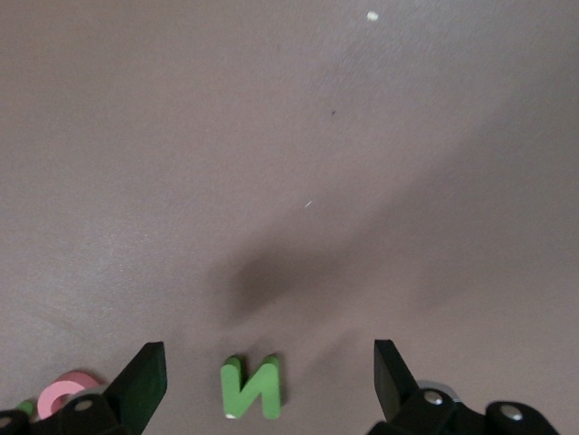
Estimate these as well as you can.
camera depth of the spot at pixel [351, 305] (cm) ... 18.6
the spot at pixel [566, 140] ↔ the spot at pixel [80, 200] distance (cm) ... 24.5
the spot at pixel [566, 140] depth estimate (cm) ... 17.0
distance between the spot at pixel [307, 42] and the spot at pixel [160, 123] (cm) ... 8.2
camera depth of the spot at pixel [80, 200] (cm) ... 18.2
the spot at pixel [22, 98] to the spot at pixel [351, 305] straight line (cm) ... 19.6
distance camera to the spot at pixel [22, 98] (cm) ... 17.6
camera depth of the spot at pixel [139, 329] (cm) ... 19.2
